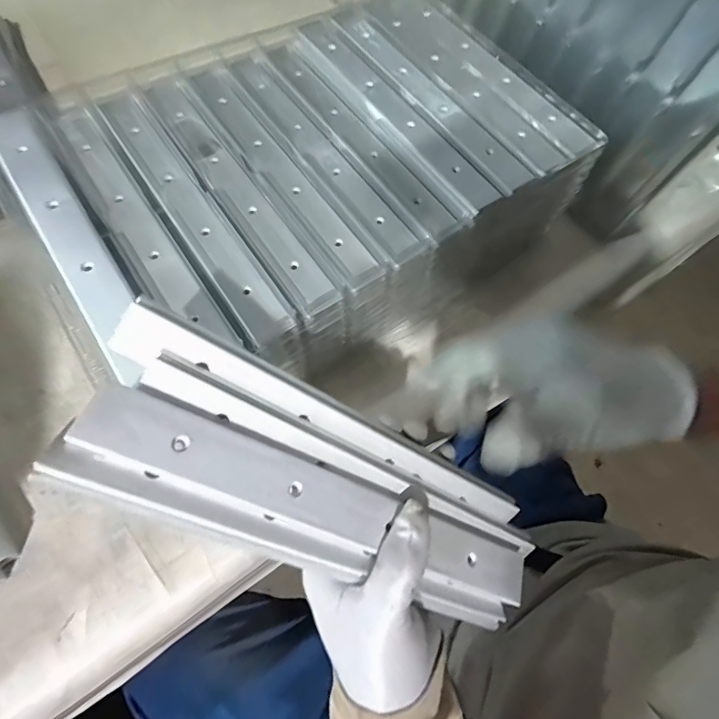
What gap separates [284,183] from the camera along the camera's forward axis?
0.33m

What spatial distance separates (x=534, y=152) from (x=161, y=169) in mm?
307

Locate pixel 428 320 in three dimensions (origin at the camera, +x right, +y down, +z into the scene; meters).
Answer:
(0.069, -0.039, 0.405)

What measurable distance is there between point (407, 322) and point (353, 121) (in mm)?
186

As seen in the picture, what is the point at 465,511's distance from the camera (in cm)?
26.4

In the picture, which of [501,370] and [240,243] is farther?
[240,243]

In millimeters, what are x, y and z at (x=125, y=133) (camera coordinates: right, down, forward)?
(-186, -181, 330)

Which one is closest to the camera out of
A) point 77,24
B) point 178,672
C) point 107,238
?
point 107,238

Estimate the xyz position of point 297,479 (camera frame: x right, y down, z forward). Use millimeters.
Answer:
(-32, 63, 221)

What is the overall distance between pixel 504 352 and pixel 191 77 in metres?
0.35

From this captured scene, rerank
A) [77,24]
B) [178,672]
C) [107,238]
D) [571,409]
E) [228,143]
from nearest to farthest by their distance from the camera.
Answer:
1. [571,409]
2. [107,238]
3. [228,143]
4. [178,672]
5. [77,24]

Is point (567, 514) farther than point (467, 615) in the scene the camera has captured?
Yes

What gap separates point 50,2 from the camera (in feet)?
1.67

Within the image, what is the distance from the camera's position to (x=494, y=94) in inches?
14.28

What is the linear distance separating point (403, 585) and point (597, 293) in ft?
1.19

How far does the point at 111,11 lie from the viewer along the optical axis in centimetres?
52.8

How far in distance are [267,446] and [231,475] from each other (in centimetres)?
2.3

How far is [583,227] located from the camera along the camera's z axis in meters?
0.46

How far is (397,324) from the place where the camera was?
40.4 centimetres

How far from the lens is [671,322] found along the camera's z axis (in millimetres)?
1343

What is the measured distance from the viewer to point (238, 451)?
0.700 ft

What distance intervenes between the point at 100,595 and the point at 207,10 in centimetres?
69.4

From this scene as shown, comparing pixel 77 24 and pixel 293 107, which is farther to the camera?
pixel 77 24
